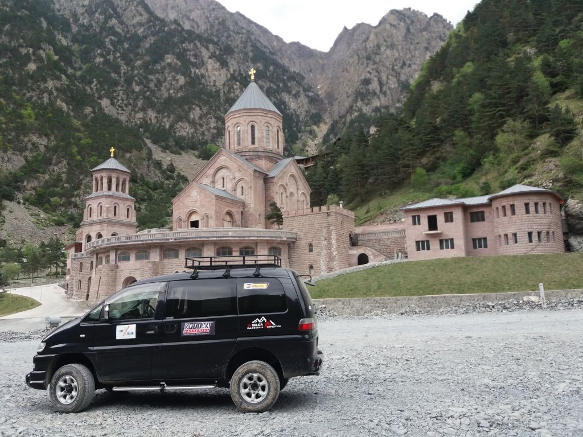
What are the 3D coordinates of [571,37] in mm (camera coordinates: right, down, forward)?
(37060, -24016, 60594)

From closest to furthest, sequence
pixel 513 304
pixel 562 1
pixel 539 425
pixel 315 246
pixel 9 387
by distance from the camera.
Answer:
1. pixel 539 425
2. pixel 9 387
3. pixel 513 304
4. pixel 315 246
5. pixel 562 1

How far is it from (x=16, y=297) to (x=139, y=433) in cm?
5310

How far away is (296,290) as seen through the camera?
8320 millimetres

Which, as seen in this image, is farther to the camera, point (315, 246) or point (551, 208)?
point (315, 246)

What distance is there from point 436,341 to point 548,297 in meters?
12.5

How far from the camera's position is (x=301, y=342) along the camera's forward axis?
26.2 feet

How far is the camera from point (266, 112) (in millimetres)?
54125

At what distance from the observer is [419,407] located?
7348mm

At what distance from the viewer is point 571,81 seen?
173 feet

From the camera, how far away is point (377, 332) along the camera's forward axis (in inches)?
716

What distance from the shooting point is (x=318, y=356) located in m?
8.22

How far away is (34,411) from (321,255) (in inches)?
1348

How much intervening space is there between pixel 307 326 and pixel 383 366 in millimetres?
3944

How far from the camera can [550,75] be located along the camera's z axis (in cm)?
5528

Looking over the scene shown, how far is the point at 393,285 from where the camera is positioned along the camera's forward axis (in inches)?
1184

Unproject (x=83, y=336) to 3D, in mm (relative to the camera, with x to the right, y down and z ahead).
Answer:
(-3862, 2193, 8492)

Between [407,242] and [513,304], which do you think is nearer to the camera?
[513,304]

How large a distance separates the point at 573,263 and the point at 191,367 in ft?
94.6

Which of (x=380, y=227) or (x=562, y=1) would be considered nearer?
(x=380, y=227)

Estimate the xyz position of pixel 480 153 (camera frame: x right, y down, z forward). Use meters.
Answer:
(22.21, -7.58, 53.69)

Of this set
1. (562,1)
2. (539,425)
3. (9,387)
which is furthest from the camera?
(562,1)

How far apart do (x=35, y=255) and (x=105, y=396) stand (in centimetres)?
7401
